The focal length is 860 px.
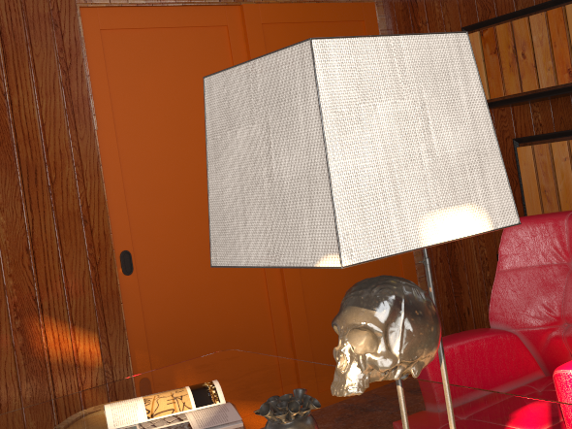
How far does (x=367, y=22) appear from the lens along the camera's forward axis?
4666 mm

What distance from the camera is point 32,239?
360cm

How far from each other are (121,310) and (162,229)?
0.42m

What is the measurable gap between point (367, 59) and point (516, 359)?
1.77m

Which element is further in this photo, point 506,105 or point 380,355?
point 506,105

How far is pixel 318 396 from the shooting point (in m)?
2.22

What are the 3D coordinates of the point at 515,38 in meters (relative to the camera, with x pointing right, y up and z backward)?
(0.99, 0.75, -3.61)

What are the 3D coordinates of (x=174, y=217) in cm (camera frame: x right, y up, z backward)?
(-52, -1, -402)

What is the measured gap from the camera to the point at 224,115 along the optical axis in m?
1.20

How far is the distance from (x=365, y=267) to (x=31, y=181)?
1.83 meters

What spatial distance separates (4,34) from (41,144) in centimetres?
47

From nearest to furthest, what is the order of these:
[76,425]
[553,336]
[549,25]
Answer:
[76,425], [553,336], [549,25]

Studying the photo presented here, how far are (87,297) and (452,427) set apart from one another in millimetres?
2661

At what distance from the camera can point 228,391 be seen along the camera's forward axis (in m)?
2.43

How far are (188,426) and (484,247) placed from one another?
105 inches

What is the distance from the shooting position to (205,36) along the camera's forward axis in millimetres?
4147

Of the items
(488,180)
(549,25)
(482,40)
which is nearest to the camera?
(488,180)

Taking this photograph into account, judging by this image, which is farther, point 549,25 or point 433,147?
point 549,25

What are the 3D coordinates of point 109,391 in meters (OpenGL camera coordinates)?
(-0.53, -0.53, -2.68)

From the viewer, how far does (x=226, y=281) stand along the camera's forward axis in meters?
4.16

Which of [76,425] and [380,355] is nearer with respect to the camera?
[380,355]

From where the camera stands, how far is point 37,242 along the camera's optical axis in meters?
3.61

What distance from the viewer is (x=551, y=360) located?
2664 mm
